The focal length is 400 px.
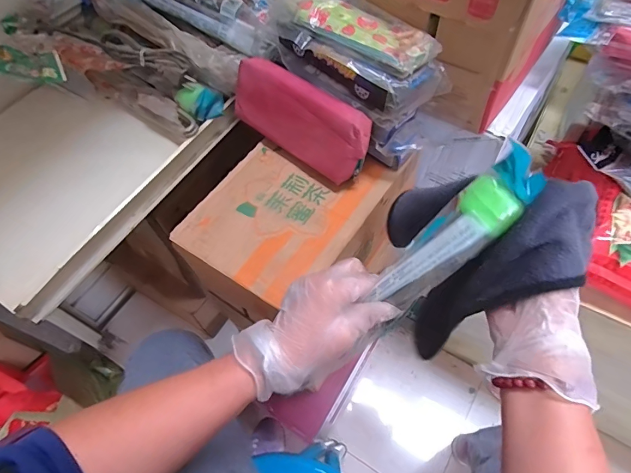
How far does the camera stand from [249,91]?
1.784ft

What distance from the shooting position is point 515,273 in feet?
1.030

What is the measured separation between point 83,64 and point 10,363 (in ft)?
1.939

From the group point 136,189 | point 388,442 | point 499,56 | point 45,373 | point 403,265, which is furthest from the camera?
point 388,442

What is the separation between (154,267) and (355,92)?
0.613 metres

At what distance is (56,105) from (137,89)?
16.5 centimetres

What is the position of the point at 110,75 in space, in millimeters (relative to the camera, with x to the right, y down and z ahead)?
(-296, -232, 582)

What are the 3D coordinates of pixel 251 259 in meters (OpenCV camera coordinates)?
(-0.074, 0.027, 0.467)

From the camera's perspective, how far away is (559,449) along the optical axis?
264 millimetres

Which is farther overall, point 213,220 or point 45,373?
point 45,373

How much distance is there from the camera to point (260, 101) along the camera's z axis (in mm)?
534

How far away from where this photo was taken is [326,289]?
0.336 m

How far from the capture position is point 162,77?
0.534 metres

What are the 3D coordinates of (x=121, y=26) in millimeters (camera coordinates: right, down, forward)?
(-299, -324, 623)

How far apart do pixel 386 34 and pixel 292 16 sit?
4.60 inches

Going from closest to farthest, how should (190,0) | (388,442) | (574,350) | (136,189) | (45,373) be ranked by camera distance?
(574,350), (136,189), (190,0), (45,373), (388,442)

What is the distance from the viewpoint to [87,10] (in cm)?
65.4

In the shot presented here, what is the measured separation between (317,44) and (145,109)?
10.17 inches

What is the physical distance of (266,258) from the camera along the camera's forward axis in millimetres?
469

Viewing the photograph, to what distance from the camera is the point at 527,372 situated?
28.7 cm

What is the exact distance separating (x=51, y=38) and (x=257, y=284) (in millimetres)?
399

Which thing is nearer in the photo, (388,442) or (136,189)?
(136,189)

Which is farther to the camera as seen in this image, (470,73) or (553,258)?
(470,73)
